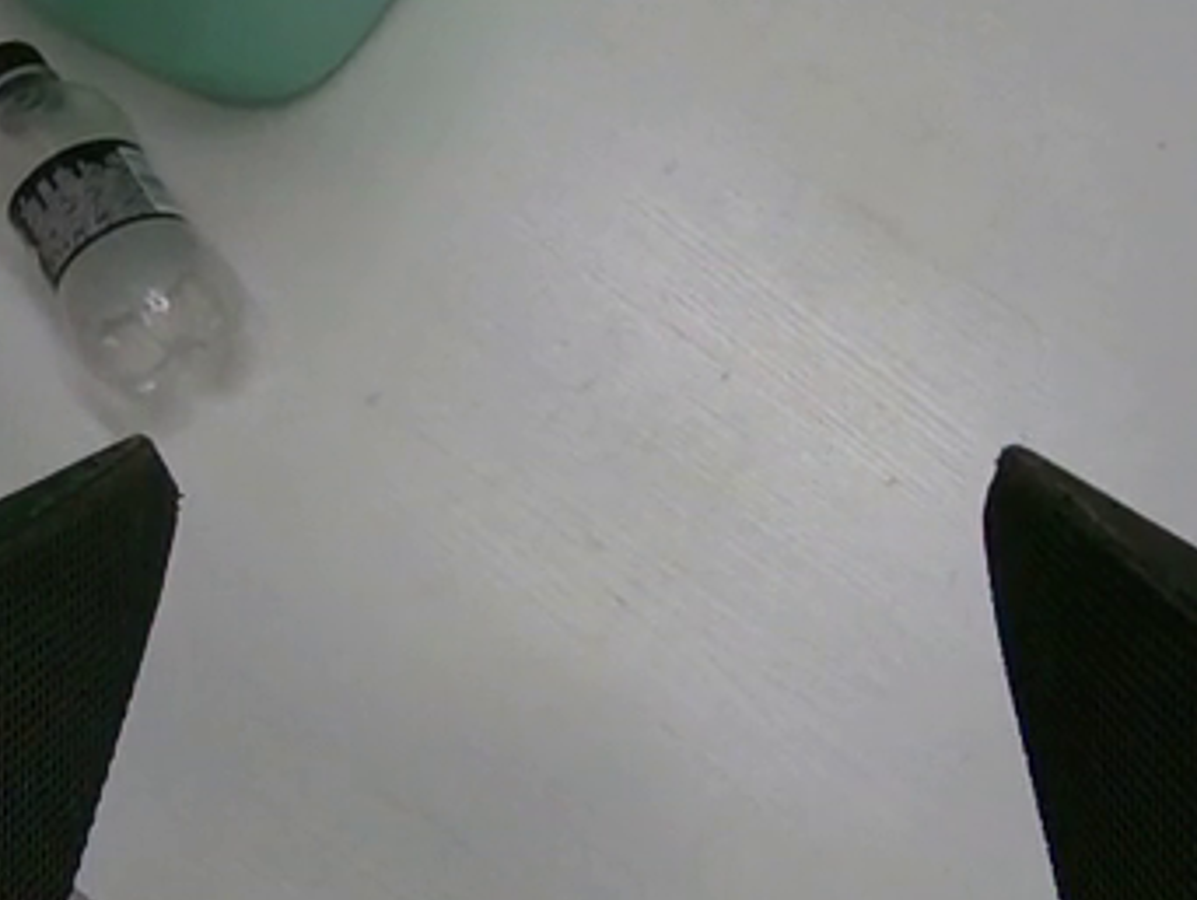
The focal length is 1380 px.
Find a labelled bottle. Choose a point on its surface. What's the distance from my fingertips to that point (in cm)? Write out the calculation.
Where the fingertips would meet: at (572, 471), depth ≈ 14.9 cm
Labelled bottle: at (145, 295), depth ≈ 48.5 cm
Forward = object depth − fingertip depth = 48.5 − 14.9 = 33.6 cm
Right of the fingertips ≈ -16.6 cm
Down from the fingertips ≈ -2.5 cm
Total distance = √(forward² + right² + down²) = √(33.6² + (-16.6)² + (-2.5)²) = 37.6 cm
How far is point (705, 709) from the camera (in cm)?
51.0
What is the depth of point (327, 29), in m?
0.530
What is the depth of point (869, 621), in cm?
52.0
